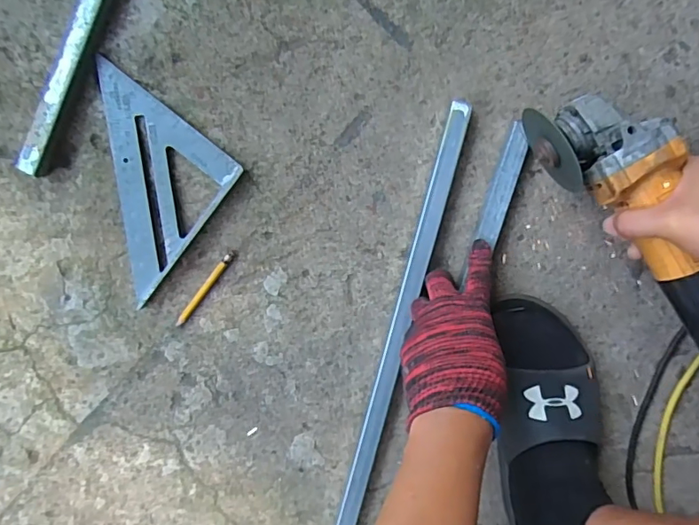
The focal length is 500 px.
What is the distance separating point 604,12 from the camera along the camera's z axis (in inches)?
18.84

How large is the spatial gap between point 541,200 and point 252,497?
44.5 centimetres

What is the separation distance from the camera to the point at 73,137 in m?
0.49

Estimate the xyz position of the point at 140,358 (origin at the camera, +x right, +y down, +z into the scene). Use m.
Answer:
(-0.222, 0.102, 0.529)

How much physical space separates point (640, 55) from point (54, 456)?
0.73m

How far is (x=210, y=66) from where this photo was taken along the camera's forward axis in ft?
1.58

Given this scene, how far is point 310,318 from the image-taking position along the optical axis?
0.52 metres

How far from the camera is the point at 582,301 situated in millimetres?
521

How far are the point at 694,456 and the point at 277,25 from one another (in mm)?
630

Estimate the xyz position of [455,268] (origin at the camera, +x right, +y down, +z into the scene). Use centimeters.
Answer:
(10.9, 0.6, 51.4)

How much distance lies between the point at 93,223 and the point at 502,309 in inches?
16.62

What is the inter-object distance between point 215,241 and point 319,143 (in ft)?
0.48

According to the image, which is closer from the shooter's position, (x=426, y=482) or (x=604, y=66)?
(x=426, y=482)

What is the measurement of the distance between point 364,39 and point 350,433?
16.03 inches

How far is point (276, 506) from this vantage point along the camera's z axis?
0.56m

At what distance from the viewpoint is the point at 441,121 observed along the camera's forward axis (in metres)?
0.49

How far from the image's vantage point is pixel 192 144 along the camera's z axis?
1.596 feet

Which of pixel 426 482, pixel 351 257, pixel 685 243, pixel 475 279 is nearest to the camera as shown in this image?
pixel 426 482

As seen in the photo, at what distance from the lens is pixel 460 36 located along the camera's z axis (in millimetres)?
482

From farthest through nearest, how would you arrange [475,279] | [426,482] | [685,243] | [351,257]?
[351,257], [475,279], [685,243], [426,482]

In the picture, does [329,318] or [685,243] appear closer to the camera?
[685,243]

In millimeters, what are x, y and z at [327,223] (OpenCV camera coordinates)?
(-22, -39, 509)

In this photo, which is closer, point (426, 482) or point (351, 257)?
point (426, 482)
